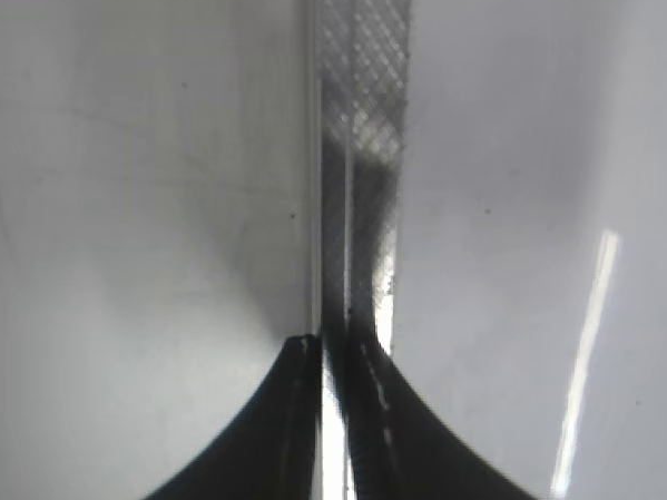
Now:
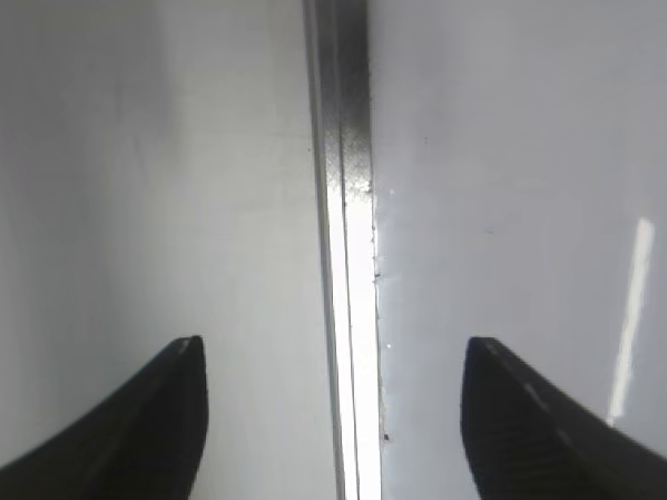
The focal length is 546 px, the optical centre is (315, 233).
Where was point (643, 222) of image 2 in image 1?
out of view
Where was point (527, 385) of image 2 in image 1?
on the gripper
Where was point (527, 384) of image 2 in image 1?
on the gripper
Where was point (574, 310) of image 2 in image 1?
out of view
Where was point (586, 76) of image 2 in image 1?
out of view
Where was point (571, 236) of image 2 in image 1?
out of view
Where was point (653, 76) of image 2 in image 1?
out of view
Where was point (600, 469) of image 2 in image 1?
on the gripper
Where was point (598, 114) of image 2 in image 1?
out of view
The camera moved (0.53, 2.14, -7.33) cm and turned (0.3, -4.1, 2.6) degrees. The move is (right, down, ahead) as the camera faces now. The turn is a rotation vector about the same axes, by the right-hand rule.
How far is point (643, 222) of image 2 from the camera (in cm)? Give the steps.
Same point in image 1: out of view, so can't triangulate
Estimated depth ≈ 19.6 cm
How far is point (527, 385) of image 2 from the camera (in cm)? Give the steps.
Same point in image 1: it moves with the camera, so can't triangulate
Estimated depth ≈ 9.4 cm
